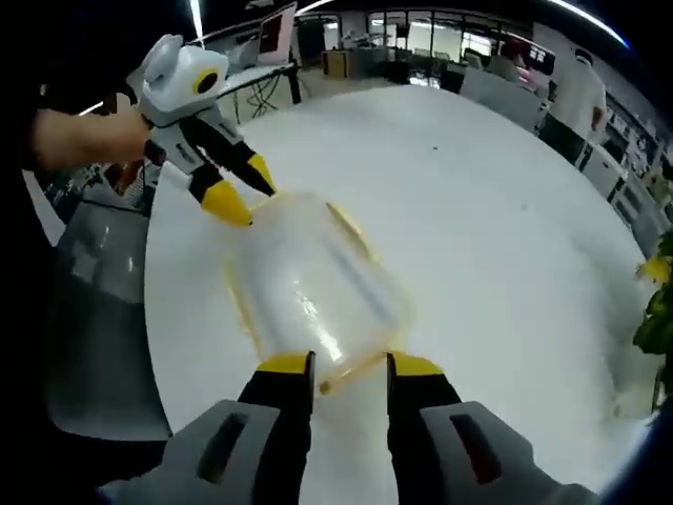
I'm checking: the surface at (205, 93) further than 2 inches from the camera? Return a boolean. True
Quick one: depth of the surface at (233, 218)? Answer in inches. Roughly 6.6 inches
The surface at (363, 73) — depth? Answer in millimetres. Roughly 3472 millimetres
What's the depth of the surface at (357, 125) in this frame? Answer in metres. Roughly 0.467 metres
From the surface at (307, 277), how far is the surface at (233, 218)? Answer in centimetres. Roughly 10.8 centimetres
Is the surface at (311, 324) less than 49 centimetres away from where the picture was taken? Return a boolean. True
